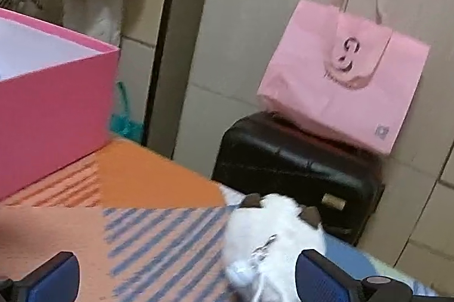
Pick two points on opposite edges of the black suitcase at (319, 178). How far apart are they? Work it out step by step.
Real size: about 35.5 cm
Opposite edges: (224, 134), (376, 205)
Apparent size = sqrt((376 - 224)^2 + (205 - 134)^2) = 168 px
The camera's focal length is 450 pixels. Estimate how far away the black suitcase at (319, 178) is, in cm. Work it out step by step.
Depth = focal length * real size / apparent size = 450 * 35.5 / 168 = 95.1 cm
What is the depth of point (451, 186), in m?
0.946
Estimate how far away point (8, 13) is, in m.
0.486
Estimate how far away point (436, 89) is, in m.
0.891
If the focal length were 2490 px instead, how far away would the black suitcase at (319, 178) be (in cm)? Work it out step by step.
Depth = focal length * real size / apparent size = 2490 * 35.5 / 168 = 526.2 cm
